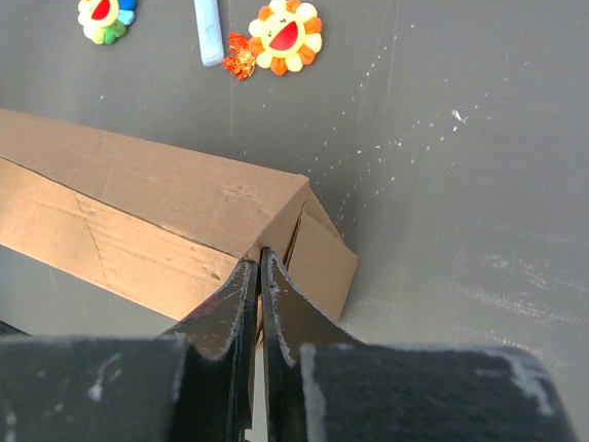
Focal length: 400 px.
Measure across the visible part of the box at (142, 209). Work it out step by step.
Actual size ≈ 7.6 cm
Opposite edges: (123, 296), (158, 144)
Size in the image = sqrt((158 - 123)^2 + (296 - 144)^2) = 156 px
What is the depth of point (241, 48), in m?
0.384
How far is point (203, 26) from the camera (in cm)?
39.5
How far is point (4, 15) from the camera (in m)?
0.531
